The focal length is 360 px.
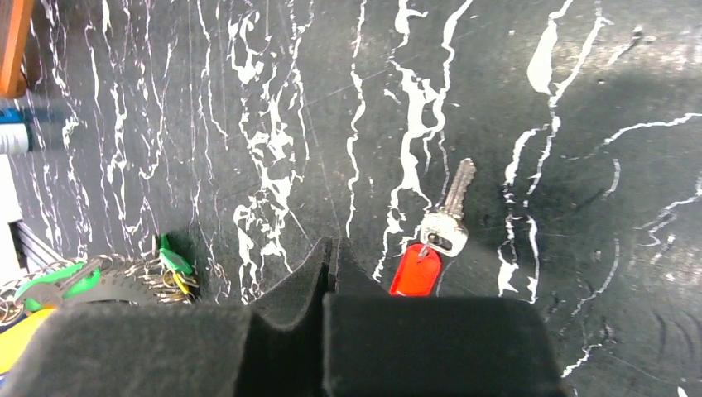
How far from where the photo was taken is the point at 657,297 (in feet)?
0.482

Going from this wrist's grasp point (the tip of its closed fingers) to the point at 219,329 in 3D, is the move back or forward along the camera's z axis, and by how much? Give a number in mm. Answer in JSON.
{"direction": "back", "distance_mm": 113}

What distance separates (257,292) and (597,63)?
0.268 meters

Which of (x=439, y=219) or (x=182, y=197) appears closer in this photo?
(x=439, y=219)

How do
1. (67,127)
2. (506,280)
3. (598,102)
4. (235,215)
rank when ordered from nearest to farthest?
(598,102) → (506,280) → (235,215) → (67,127)

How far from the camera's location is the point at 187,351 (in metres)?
0.031

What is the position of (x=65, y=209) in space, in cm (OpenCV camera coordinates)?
(-40.1, 1.1, 49.8)

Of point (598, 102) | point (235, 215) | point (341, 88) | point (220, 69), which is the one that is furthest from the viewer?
point (235, 215)

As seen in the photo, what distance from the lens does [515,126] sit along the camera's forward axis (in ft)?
0.529

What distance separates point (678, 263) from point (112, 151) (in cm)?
45.9

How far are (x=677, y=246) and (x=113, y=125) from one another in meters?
0.445

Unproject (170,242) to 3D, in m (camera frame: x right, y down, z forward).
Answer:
(-0.181, 0.041, 0.357)

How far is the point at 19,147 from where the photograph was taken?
0.504 meters

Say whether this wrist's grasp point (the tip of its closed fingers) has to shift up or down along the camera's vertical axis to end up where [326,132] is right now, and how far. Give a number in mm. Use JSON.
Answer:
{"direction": "up", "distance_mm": 60}

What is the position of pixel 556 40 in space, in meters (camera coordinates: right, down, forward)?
(0.084, -0.066, 0.145)

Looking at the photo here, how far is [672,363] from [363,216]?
15.7 cm

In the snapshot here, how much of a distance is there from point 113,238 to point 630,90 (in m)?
0.501

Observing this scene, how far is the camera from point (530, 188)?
164mm

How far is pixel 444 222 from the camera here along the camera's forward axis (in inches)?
7.48

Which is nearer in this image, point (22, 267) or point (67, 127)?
point (67, 127)

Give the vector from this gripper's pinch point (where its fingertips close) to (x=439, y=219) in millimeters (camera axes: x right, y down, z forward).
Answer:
(54, -8, 42)

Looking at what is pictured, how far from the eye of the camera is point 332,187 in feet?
0.746

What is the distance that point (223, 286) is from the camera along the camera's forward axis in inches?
12.70

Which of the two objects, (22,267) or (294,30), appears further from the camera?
(22,267)

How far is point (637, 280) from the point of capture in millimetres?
149

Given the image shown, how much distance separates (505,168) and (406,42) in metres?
0.079

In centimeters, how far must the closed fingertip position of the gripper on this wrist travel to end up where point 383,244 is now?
7.2
